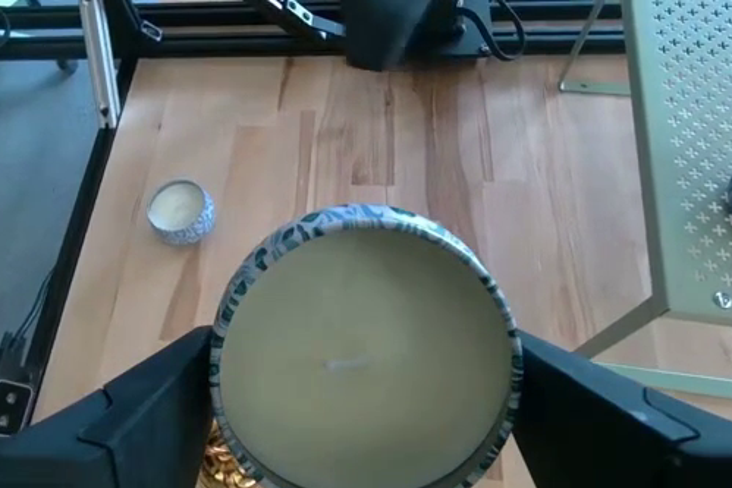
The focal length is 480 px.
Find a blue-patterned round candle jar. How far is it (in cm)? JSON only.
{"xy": [182, 219], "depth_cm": 45.7}
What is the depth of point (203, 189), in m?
0.46
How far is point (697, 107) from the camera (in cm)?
31.9
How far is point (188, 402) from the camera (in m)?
0.08
